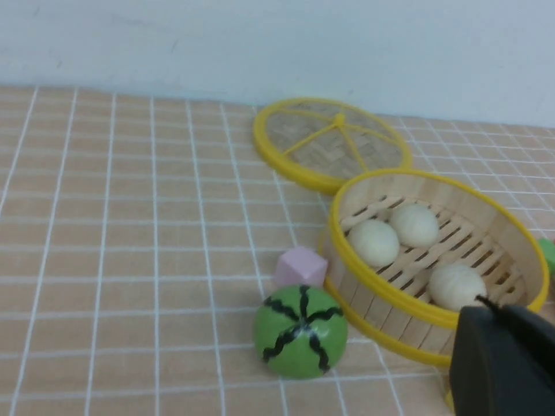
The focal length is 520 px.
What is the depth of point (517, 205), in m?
0.706
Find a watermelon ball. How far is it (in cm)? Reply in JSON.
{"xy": [300, 327], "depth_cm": 38.3}
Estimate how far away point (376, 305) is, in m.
0.457
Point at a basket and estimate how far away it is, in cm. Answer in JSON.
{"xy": [487, 241], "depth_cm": 58.1}
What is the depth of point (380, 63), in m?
0.777
